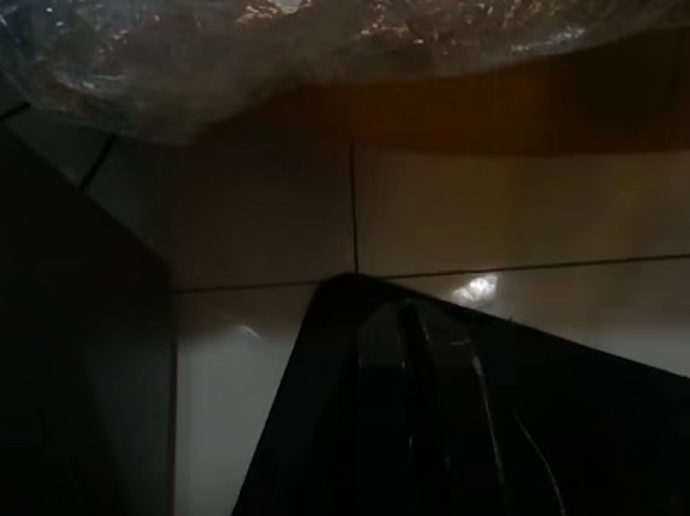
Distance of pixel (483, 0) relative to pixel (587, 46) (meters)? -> 0.076 m
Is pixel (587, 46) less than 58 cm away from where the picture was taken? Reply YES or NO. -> YES
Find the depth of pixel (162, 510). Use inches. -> 24.1 in
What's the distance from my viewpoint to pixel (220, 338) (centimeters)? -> 68.4 cm
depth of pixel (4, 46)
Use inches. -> 16.9 in
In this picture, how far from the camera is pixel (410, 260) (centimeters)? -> 68.2 cm
